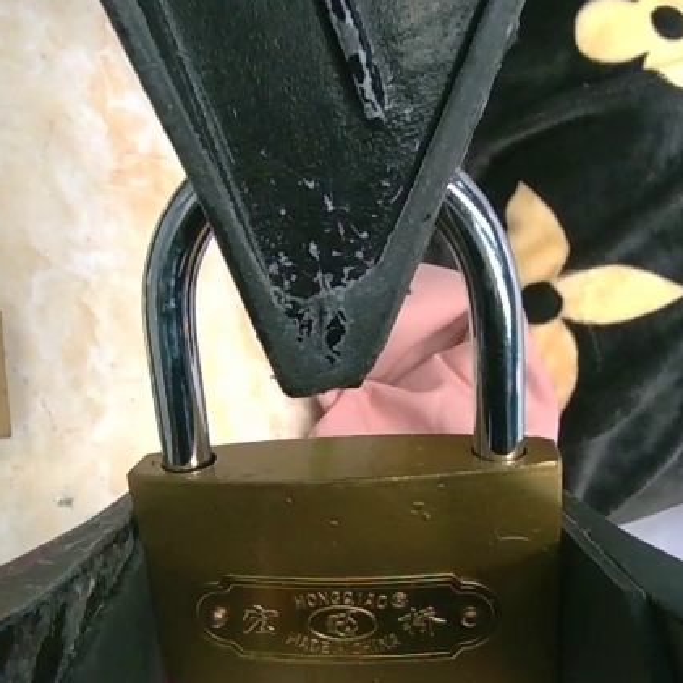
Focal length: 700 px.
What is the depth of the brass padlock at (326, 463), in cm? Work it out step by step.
Physical size ≈ 6.6 cm
Endpoints: (132, 470), (559, 455)
Size in pixels = √((559 - 132)² + (470 - 455)²) = 427 px
Distance from the camera = focal length × physical size / size in pixels = 700 × 6.6 / 427 = 10.8 cm
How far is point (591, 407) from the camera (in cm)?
47.3
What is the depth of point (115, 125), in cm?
33.3
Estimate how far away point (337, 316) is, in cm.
8.9
